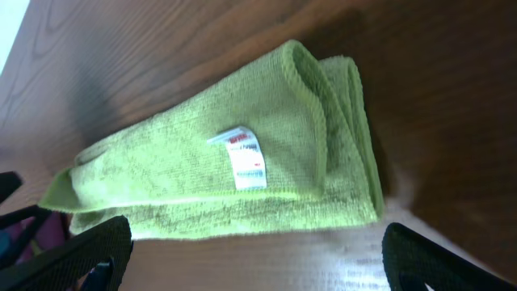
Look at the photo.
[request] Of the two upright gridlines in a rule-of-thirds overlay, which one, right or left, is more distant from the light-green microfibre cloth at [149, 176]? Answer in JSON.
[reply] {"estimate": "right"}
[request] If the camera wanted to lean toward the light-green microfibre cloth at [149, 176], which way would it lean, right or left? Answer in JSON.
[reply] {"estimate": "left"}
